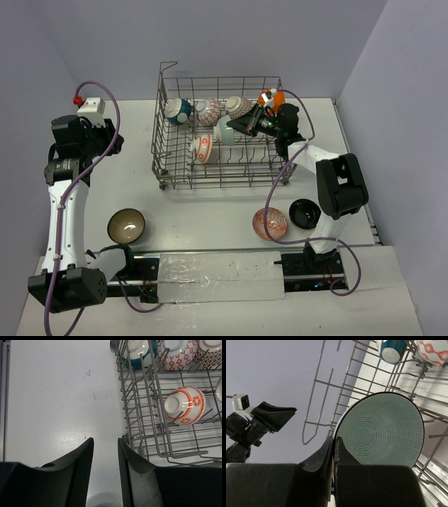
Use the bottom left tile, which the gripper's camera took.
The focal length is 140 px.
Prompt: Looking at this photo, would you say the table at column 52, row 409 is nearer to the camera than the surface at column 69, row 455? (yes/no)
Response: no

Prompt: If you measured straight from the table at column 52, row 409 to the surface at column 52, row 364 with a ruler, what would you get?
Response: 15.6 centimeters

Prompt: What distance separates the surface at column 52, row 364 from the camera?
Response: 44.8 centimeters

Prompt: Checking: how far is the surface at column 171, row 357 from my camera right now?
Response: 39.4 centimeters

